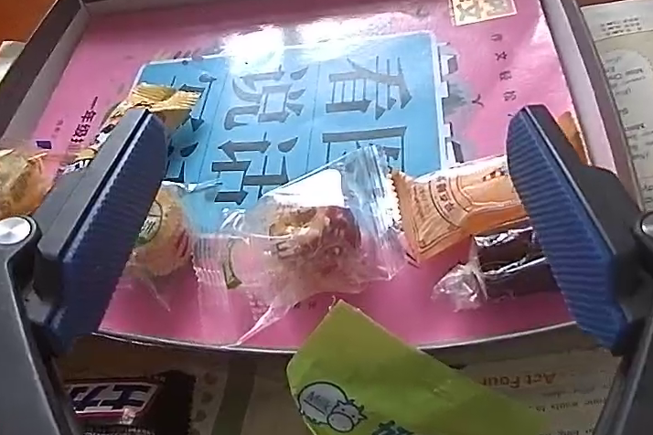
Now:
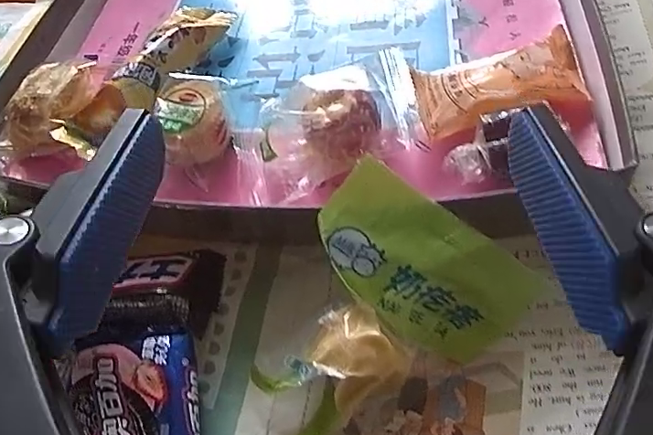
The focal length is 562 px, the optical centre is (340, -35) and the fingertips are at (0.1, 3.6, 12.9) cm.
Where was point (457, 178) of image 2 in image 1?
[449, 306]
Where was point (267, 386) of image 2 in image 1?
out of view
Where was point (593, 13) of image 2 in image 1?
[600, 82]
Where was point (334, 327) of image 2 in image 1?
out of view
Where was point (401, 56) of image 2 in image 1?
[382, 152]
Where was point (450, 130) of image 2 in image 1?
[440, 246]
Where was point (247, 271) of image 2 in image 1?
[219, 394]
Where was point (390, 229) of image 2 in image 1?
[370, 383]
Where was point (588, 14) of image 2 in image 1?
[595, 83]
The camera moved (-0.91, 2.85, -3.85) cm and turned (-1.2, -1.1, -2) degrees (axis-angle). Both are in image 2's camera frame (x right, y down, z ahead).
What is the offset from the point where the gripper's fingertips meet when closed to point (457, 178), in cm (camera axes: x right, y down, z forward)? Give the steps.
In image 1: (449, 306)
Lens distortion: too large to triangulate
Depth by eye ≈ 20.1 cm
Right of the camera ≈ 4.5 cm
Down from the camera ≈ 8.2 cm
Offset = (right, down, depth) - fingertips = (4.5, 8.2, 20.1) - (0.1, 3.6, 12.9) = (4.4, 4.6, 7.2) cm
Between the fingers? no
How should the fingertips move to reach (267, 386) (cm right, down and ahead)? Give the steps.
In image 1: out of view, so can't triangulate
Depth by eye ≈ 14.7 cm
Right of the camera ≈ -2.4 cm
Down from the camera ≈ 14.0 cm
Offset = (right, down, depth) - fingertips = (-2.4, 14.0, 14.7) - (0.1, 3.6, 12.9) = (-2.5, 10.4, 1.8) cm
Between the fingers? no
